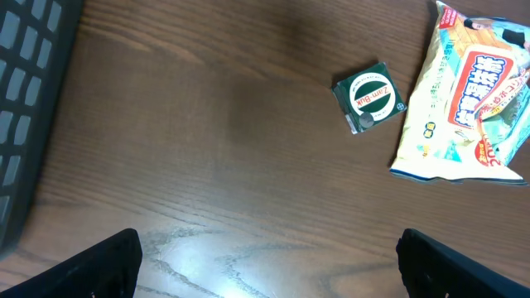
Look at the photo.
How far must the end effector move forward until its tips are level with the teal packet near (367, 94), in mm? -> 230
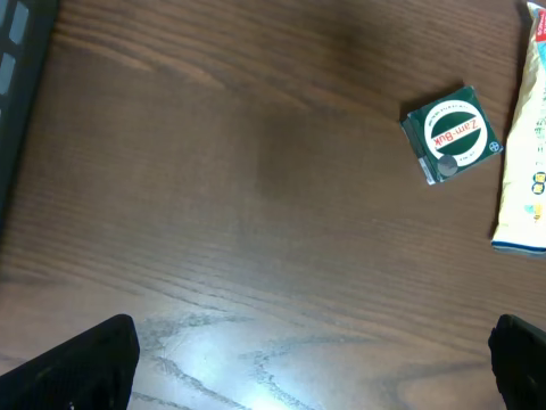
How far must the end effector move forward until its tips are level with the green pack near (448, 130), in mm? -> 230
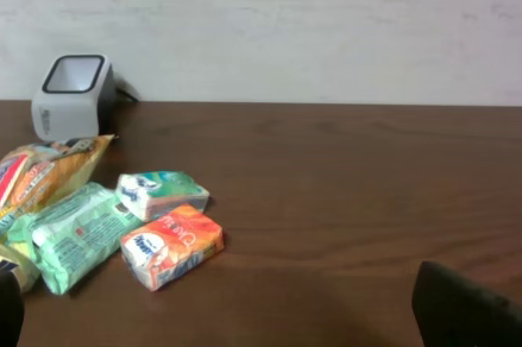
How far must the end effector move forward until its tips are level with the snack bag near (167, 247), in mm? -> 170
